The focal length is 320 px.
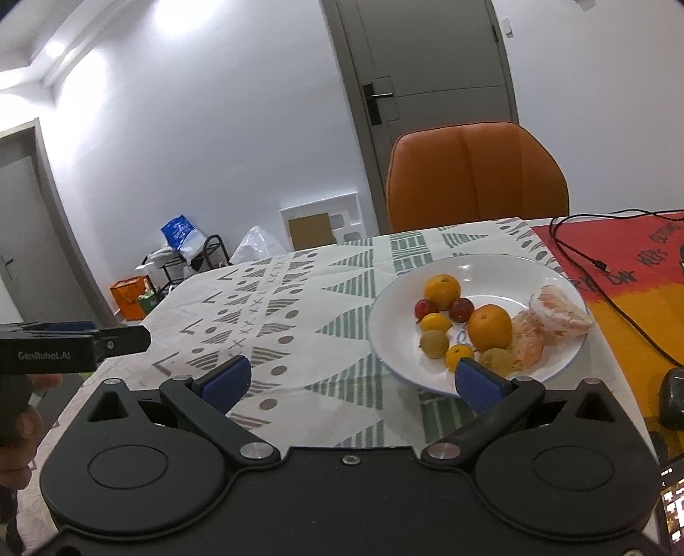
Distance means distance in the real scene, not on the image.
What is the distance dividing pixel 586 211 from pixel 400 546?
1341 mm

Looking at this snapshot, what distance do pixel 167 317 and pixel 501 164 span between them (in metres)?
0.818

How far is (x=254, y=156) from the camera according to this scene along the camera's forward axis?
5.478 feet

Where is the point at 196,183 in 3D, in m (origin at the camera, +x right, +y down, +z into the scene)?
(-0.975, -0.631, 1.781)

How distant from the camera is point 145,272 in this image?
1.885 metres

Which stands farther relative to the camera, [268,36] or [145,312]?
[145,312]

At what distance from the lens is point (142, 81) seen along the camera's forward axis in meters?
1.437

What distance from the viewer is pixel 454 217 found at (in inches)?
29.35

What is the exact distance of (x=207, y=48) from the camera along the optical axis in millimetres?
1343

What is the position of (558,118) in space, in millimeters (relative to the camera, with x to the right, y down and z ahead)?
(850, -676, 976)

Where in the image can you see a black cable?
[599, 265]

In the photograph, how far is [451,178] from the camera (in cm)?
73.1

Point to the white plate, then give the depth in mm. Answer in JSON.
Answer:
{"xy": [393, 321], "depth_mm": 309}

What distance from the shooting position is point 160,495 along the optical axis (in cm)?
3.8

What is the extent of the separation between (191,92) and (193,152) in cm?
38.5

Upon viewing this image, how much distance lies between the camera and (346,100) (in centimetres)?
147.1

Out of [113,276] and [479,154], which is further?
[113,276]

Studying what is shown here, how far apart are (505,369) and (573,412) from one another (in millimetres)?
178

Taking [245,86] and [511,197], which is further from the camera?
[245,86]
